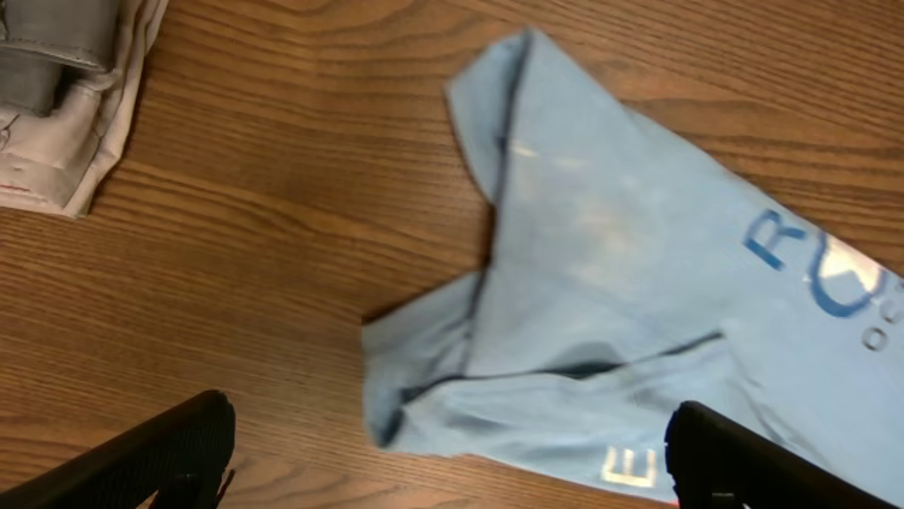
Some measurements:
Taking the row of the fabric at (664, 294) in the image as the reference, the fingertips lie below it.
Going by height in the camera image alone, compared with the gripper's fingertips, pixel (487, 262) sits higher.
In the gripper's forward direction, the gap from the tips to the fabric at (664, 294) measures 15.4 cm.
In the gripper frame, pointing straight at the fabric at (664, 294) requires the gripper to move down.
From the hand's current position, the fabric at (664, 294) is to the right.
